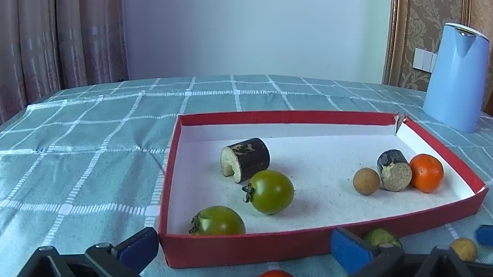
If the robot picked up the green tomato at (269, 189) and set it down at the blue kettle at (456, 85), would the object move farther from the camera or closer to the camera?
farther
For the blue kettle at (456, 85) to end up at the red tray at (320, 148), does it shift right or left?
left
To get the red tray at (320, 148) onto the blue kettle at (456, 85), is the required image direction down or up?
up
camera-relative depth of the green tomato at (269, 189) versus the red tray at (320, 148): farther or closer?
closer
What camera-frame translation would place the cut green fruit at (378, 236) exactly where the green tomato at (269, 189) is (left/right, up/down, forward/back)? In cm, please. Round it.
left by 7cm, up by 3cm, forward by 4cm
